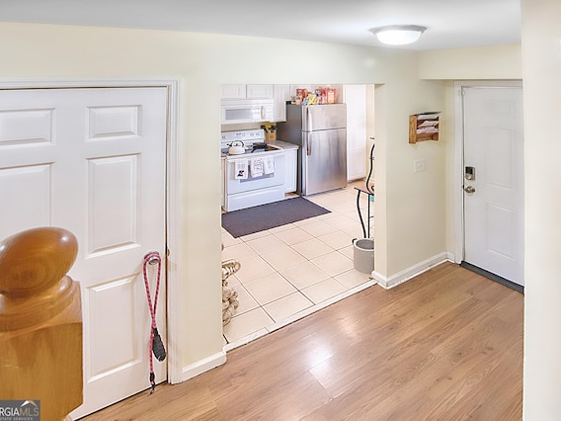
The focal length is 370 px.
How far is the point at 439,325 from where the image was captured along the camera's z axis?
2824 mm

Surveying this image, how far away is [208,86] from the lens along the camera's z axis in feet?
7.12

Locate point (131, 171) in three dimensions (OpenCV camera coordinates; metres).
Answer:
(-0.82, -0.21, 2.04)

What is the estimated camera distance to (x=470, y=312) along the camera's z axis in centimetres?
297

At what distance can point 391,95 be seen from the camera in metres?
3.10

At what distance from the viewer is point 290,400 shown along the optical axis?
86.0 inches

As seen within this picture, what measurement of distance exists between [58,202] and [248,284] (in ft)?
6.79

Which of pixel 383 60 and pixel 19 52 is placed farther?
pixel 383 60

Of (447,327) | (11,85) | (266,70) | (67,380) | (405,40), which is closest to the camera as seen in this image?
(67,380)

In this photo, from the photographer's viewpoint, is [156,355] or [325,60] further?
[325,60]

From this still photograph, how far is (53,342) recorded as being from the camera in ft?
1.23

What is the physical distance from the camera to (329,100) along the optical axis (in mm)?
6457

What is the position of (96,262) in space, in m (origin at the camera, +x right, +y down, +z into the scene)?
(-1.00, 0.28, 2.03)

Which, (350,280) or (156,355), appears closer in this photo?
(156,355)

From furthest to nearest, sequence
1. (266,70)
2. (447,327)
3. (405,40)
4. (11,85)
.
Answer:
(447,327) → (266,70) → (405,40) → (11,85)

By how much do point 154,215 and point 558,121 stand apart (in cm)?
194

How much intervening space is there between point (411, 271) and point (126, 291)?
260 cm

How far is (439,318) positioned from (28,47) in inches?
124

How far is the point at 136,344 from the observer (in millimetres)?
2230

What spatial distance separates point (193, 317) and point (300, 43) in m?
1.94

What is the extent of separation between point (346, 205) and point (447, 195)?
2.36 metres

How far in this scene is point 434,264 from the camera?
376 centimetres

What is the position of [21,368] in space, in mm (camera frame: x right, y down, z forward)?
(-256, 156, 371)
